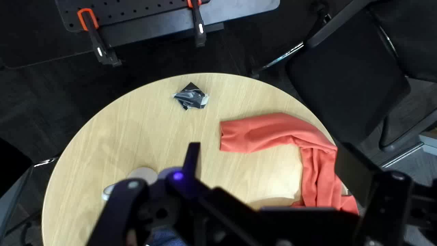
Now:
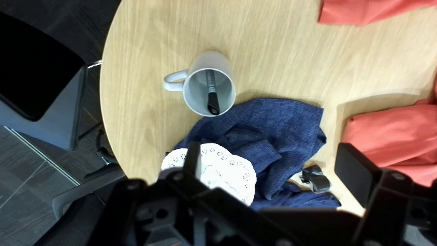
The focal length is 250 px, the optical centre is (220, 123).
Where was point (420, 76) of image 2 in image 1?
[292, 185]
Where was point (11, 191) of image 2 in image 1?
out of view
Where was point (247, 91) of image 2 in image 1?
hidden
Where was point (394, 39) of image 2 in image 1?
[270, 161]
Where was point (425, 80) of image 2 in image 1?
[295, 188]
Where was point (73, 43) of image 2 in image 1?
[19, 136]
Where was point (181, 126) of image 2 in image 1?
hidden
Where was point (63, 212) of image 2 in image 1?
out of view
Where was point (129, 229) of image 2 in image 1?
on the gripper
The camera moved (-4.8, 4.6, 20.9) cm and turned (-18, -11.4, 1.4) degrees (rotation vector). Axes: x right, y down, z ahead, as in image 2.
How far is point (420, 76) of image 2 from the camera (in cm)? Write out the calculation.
Same point in image 1: (292, 185)
Lens distortion: small
Without the rotation = (292, 185) rotated by (18, 11.4, -1.4) degrees = (348, 104)
Parallax in x = 348 - 420 = -72 px
Pixels from centre = 348 - 220 = 128 px
Depth = (focal length * move right - pixels from centre * move ahead) / parallax = (250 * (-4.8) - 128 * 20.9) / (-72) = (-1200 - 2675.2) / (-72) = -3875.2 / (-72) = 53.8 cm
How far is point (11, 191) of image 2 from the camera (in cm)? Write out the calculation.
Same point in image 1: out of view, so can't triangulate
Depth by eye: about 165.5 cm
